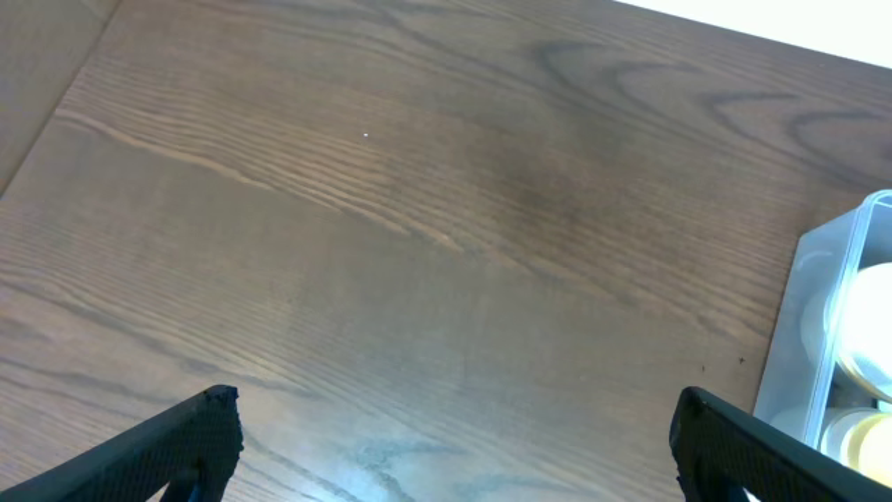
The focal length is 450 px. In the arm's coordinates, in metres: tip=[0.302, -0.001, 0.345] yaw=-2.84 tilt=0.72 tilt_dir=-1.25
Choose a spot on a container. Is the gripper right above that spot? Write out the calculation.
Container: pixel (846, 246)
Spot straight below the gripper: (452, 380)
Gap right in the image ≈ 0.324 m
Gap up in the image ≈ 0.110 m
Image right, in the arm's axes = (cos(yaw), sin(yaw)) = (cos(-2.84), sin(-2.84)) = (-0.955, -0.297)
Image up, in the arm's axes = (-sin(yaw), cos(yaw)) = (0.297, -0.955)
Move = gap right × image right + gap up × image up = 0.324 × (-0.955, -0.297) + 0.110 × (0.297, -0.955) = (-0.277, -0.201) m
Goal = tip + move = (0.302, -0.001) + (-0.277, -0.201) = (0.025, -0.202) m
Distance to move = √((-0.277)² + (-0.201)²) = 0.342 m
Lined up (within 0.02 m)? 0.342 ≥ 0.02, so no
